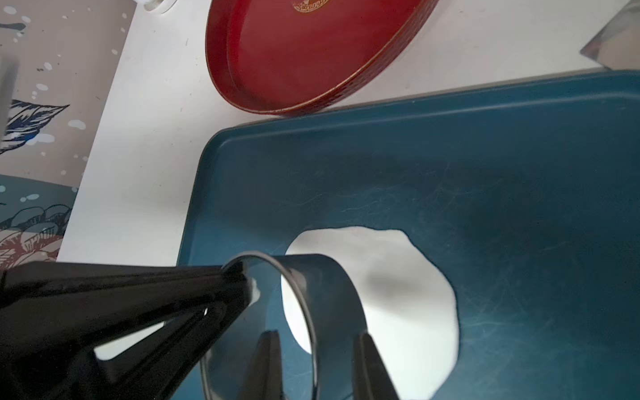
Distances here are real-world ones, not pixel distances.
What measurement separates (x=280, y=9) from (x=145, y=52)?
32.6 centimetres

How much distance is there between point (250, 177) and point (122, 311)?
0.20m

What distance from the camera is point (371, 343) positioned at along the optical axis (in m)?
0.09

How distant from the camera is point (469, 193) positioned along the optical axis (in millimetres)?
187

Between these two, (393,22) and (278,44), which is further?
(278,44)

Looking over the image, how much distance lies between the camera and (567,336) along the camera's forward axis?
5.92 inches

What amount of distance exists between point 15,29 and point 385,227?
2.332 feet

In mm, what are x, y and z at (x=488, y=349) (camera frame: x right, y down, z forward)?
(93, 76, 168)

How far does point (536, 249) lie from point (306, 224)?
0.16 m

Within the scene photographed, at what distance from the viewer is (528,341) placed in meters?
0.16

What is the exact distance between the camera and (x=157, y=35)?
1.659 ft

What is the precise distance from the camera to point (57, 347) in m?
0.09

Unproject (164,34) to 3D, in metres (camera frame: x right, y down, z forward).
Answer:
(-0.261, -0.261, 0.497)

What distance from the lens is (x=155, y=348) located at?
0.14m

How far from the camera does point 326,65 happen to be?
0.901ft

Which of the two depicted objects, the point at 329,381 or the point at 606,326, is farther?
the point at 606,326
